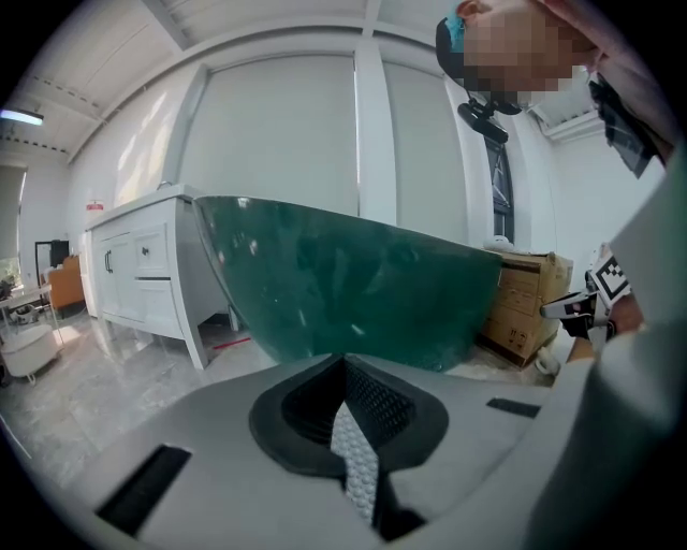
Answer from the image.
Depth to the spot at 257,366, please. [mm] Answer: roughly 642 millimeters
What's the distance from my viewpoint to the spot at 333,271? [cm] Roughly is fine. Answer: roughly 32 centimeters
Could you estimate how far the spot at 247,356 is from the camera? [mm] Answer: roughly 713 millimeters
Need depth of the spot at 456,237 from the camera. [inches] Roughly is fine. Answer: roughly 48 inches
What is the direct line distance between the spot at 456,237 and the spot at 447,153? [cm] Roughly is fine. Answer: roughly 78 centimeters
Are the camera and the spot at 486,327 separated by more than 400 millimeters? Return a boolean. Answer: true
